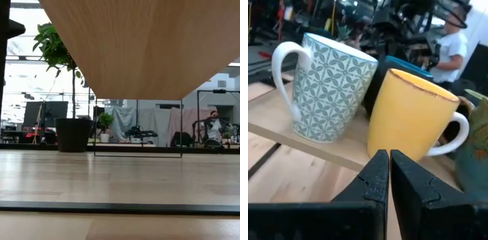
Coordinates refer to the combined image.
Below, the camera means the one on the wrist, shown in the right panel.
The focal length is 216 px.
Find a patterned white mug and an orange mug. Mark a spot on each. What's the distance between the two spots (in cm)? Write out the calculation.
Patterned white mug: pixel (331, 86), depth ≈ 22.7 cm
Orange mug: pixel (410, 117), depth ≈ 23.3 cm
Offset in the image plane ≈ 9.0 cm
Depth offset = 23.3 - 22.7 = 0.6 cm
Total distance = sqrt(offset in the image plane^2 + depth offset^2) = sqrt(9.0^2 + 0.6^2) = 9.0 cm
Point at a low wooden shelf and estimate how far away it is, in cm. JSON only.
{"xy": [297, 138], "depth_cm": 25.9}
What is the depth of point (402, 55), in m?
0.476
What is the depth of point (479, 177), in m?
0.262
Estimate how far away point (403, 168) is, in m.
0.082
